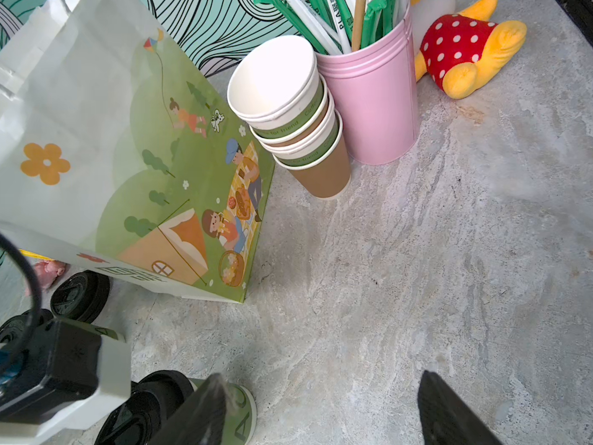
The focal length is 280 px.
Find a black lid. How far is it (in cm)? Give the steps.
Location: (78, 299)
Edge pixels: (56, 289), (106, 301)
Span in pixels = √((106 − 56)² + (301 − 289)²) = 51 px
Physical span ≈ 8.8 cm
Depth = focal length × physical span ÷ span in pixels = 280 × 8.8 ÷ 51 = 48.3 cm
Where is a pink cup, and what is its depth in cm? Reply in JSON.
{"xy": [369, 76], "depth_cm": 27.0}
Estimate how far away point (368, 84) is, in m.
0.277
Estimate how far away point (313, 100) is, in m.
0.256
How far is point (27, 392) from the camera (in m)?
0.129
